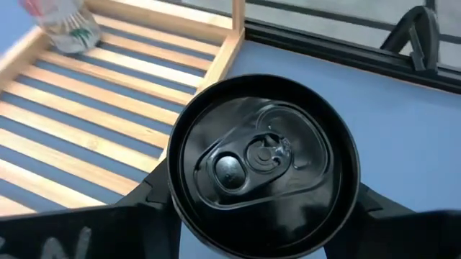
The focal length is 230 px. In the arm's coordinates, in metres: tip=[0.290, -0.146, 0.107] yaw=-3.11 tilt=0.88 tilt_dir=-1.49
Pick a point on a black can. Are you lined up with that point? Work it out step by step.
Black can: at (263, 161)
Where the gripper would land, going straight down: (257, 169)
Offset right in the picture: about 0.001 m
Offset up in the picture: about -0.010 m (measured in the arm's xy plane; from this camera angle, the point appears above the landing spot)
Picture right, in the arm's axes = (cos(yaw), sin(yaw)) = (cos(-3.11), sin(-3.11)) = (-1.000, -0.032)
Picture up, in the arm's axes = (-sin(yaw), cos(yaw)) = (0.032, -1.000)
Move = offset right * picture right + offset up * picture up = 0.001 * (-1.000, -0.032) + (-0.010) * (0.032, -1.000) = (-0.001, 0.010) m
New position = tip + move = (0.290, -0.146) + (-0.001, 0.010) = (0.289, -0.136) m
Length of the move = sqrt((-0.001)^2 + 0.010^2) = 0.010 m
Lined up (within 0.02 m)? 0.010 < 0.02, so yes
